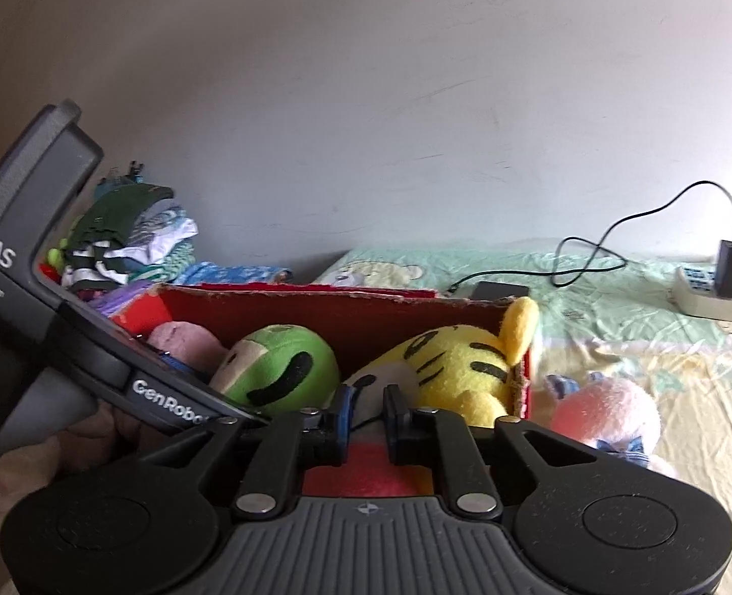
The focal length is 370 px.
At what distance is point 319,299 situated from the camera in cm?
23.9

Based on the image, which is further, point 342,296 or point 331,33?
point 331,33

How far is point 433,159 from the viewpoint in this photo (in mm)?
579

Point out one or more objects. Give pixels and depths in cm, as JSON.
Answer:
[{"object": "tiger", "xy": [458, 362], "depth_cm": 14.3}]

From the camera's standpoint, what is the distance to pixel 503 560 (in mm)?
41

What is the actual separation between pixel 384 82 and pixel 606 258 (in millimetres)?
461

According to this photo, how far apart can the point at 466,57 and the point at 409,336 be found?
0.483 meters

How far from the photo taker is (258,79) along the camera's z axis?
61.0 centimetres

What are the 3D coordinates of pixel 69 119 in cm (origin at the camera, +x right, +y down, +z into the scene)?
(-9.6, -5.8, 8.3)

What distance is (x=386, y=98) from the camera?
0.555 m

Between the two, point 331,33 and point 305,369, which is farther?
point 331,33

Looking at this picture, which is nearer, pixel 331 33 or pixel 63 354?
pixel 63 354

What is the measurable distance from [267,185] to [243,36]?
0.318 m

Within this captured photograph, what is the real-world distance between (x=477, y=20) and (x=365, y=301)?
1.648ft

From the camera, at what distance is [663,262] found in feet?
1.571

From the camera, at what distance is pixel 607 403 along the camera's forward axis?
0.629ft

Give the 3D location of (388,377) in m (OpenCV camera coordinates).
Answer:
(0.009, 0.032, 0.149)

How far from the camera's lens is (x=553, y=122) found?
1.565ft
